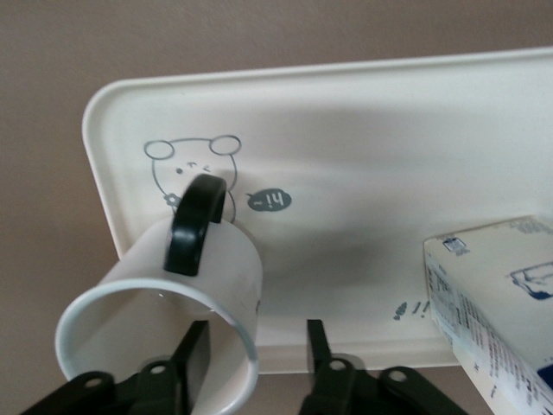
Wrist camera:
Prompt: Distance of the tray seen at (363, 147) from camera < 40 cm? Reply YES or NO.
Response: YES.

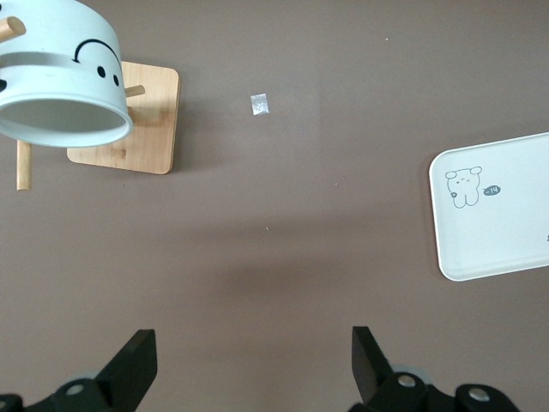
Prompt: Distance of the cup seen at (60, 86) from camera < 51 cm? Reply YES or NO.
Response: YES.

